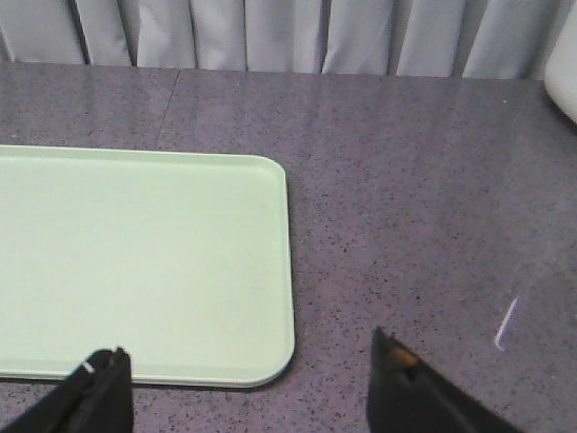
How far are the gripper fingertips from the light-green tray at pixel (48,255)? Reply in plain English. The light-green tray sits 337 millimetres from the gripper's fingertips.
